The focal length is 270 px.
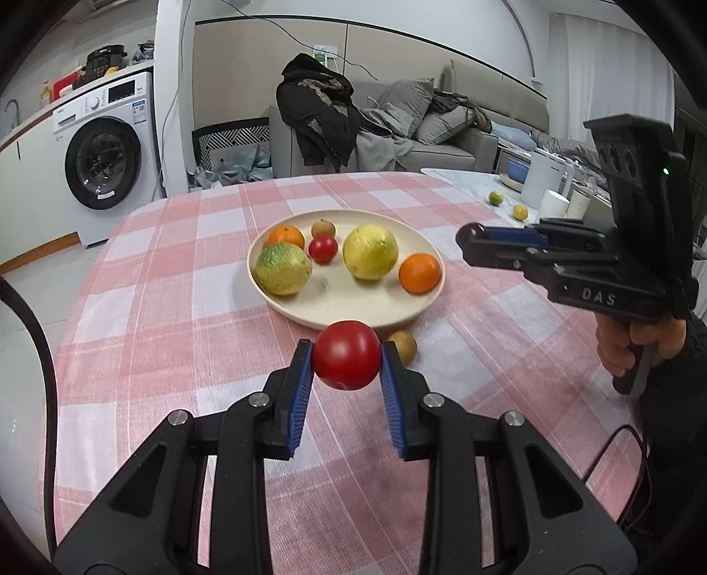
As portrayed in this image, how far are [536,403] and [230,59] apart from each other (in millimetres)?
2077

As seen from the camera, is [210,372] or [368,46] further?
[368,46]

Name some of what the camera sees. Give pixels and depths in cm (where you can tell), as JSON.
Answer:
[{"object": "brown round fruit", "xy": [403, 346]}, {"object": "red tomato", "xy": [347, 355], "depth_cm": 10.6}, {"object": "pink checked cloth", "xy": [176, 310], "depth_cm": 22.2}, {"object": "side table", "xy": [508, 195], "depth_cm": 86.4}, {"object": "cream plate", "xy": [353, 312], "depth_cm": 23.8}]

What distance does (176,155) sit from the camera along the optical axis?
1046 mm

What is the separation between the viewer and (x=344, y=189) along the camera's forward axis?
479 millimetres

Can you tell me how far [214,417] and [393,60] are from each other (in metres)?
2.30

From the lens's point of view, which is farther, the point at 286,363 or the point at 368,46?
the point at 368,46

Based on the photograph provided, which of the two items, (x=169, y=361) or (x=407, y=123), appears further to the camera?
(x=407, y=123)

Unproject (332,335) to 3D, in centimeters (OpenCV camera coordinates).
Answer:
(-0.6, 2.4, 11.2)

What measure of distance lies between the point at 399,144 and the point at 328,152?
1.497 feet

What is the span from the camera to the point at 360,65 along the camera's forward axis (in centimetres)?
152.6

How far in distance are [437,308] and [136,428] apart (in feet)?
0.92

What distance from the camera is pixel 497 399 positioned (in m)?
0.18

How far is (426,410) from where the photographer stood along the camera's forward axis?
0.07 metres

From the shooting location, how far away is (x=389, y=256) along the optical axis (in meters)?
0.25

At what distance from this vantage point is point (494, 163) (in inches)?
59.07

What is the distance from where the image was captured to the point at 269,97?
58.38 inches

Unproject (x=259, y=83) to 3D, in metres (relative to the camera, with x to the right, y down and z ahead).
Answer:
(-0.583, -1.299, 1.400)
